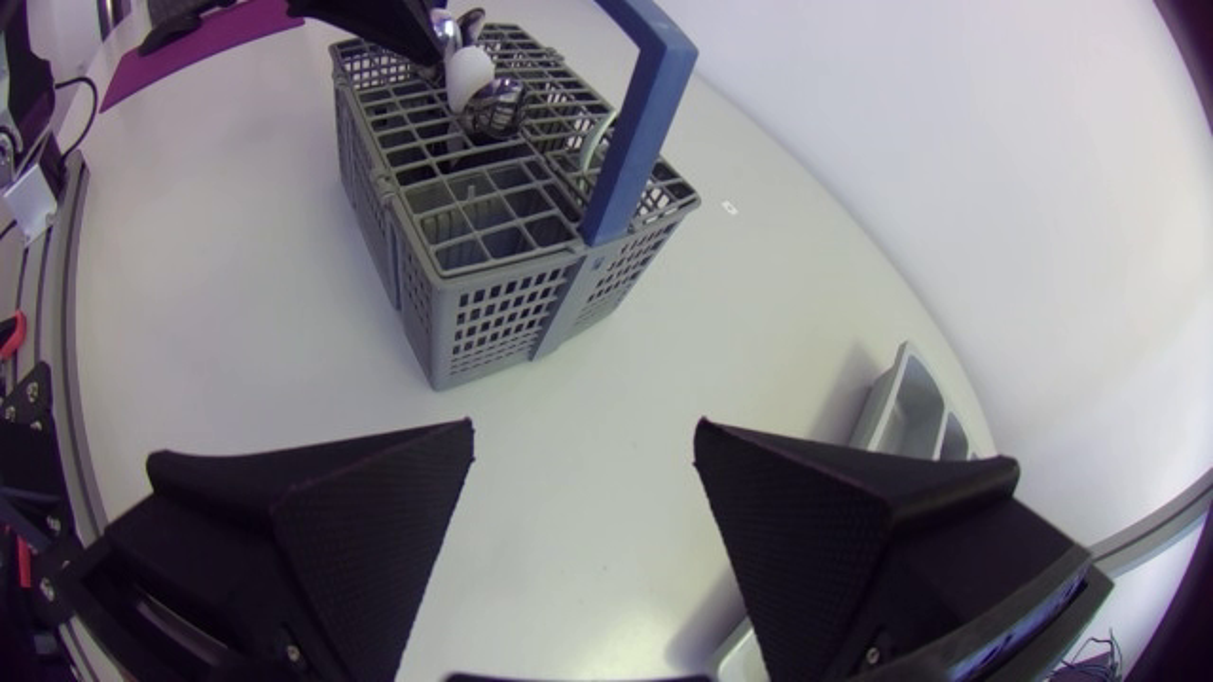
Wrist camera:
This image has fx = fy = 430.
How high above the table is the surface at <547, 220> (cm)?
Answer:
12.1
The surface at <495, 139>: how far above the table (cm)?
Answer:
12.4
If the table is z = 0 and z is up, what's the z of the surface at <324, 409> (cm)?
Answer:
0.0
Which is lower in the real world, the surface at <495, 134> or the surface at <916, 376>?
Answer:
surface at <916, 376>
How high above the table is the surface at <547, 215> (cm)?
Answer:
12.3
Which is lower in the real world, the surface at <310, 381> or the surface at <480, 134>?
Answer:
surface at <310, 381>
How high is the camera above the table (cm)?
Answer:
24.5
